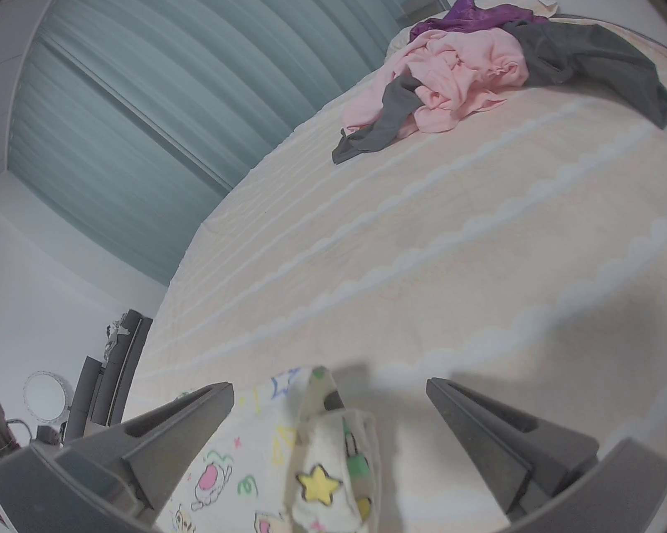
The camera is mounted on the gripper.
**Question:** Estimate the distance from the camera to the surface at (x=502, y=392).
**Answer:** 80 millimeters.

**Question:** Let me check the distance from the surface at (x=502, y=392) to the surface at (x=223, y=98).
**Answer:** 1639 millimeters.

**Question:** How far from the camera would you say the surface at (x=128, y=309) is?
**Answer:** 1646 millimeters.

